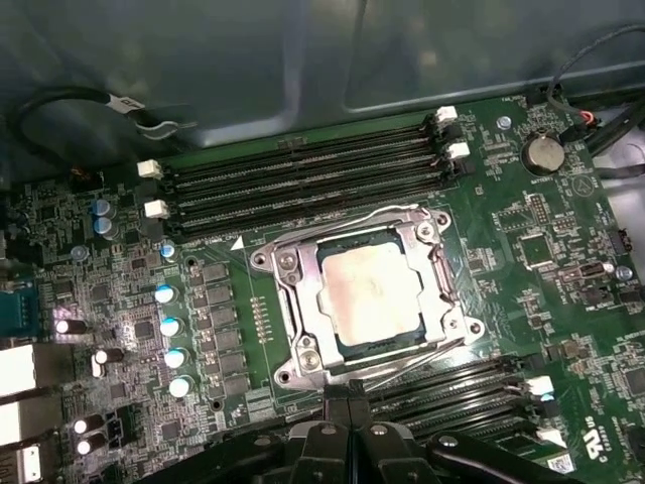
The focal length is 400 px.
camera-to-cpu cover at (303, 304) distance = 185 millimetres.
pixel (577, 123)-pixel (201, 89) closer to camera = Pixel (201, 89).
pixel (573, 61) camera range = 196 millimetres.
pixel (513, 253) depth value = 204 millimetres.
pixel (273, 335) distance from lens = 186 millimetres.
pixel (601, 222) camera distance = 213 millimetres.
